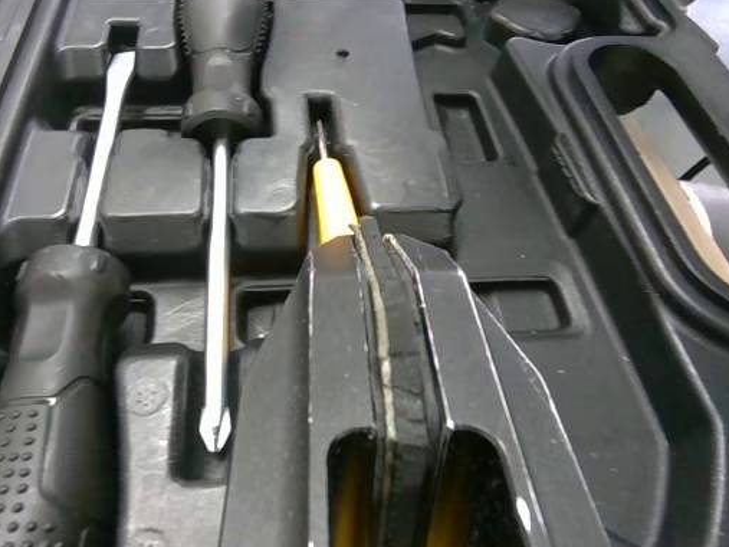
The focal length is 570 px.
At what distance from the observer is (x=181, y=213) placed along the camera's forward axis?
0.124 m

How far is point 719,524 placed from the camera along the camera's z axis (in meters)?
0.102

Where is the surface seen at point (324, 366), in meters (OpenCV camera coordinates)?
(-0.004, 0.010, 0.062)

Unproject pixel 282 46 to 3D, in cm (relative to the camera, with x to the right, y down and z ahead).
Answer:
(-2.4, -6.5, 16.1)

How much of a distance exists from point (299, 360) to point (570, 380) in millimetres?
80

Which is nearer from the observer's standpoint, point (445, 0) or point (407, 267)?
point (407, 267)

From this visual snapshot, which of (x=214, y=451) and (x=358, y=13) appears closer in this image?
(x=214, y=451)

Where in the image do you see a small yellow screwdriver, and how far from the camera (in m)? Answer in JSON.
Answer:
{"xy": [329, 199], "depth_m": 0.124}

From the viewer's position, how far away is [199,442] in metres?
0.101

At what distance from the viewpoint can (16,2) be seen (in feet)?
0.501

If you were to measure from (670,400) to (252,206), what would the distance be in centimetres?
9.8

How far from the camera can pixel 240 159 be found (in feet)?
0.439

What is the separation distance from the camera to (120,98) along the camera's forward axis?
146mm

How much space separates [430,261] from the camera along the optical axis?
77 mm

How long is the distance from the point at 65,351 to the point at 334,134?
3.19 inches

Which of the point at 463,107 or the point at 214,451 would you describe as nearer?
the point at 214,451

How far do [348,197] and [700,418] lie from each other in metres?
0.084

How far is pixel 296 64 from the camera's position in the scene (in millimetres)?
157
